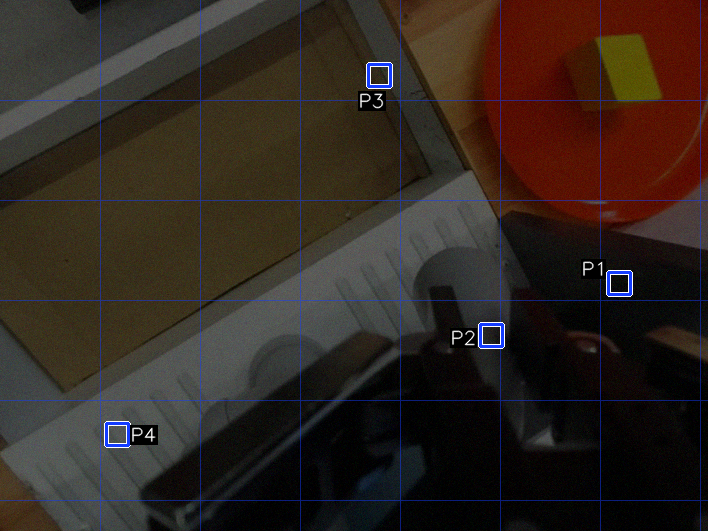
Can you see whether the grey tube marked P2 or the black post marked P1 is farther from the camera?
black post
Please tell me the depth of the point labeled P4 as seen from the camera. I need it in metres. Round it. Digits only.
0.34
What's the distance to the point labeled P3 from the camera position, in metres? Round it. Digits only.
0.40
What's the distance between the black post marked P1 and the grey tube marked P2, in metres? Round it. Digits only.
0.10
